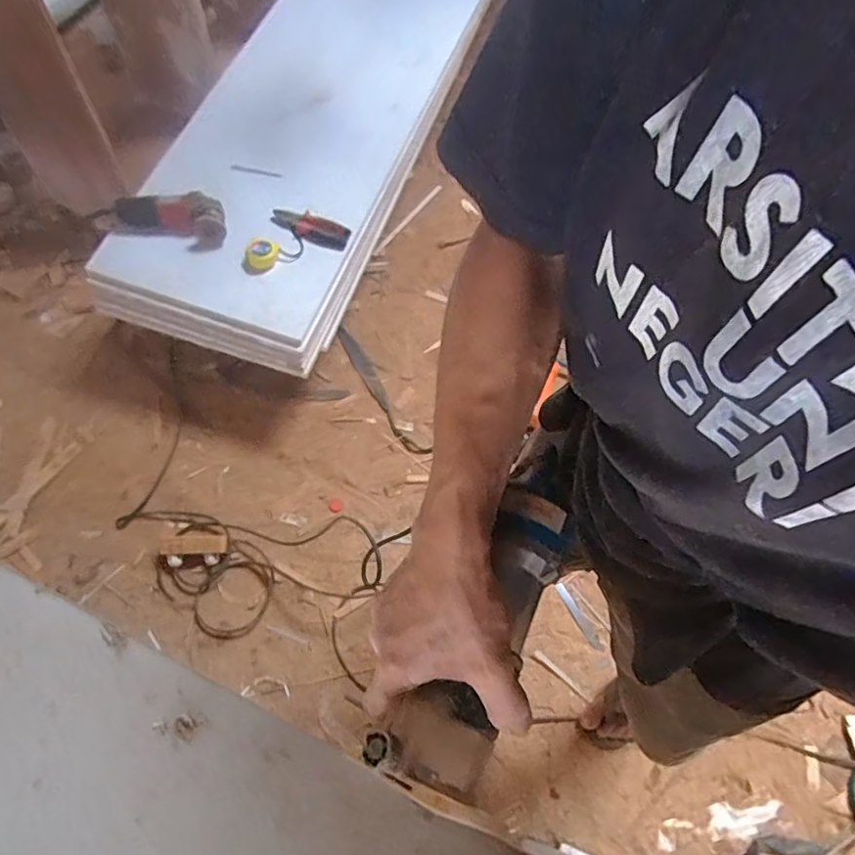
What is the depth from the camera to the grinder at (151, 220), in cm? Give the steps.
Edges: (96, 211), (224, 240)
Physical size across the line of sight ≈ 29.7 cm
Apparent size = √((224 - 96)² + (240 - 211)²) = 131 px
Focal length ≈ 570 px
Distance from the camera = focal length × physical size / apparent size = 570 × 29.7 / 131 = 129.2 cm
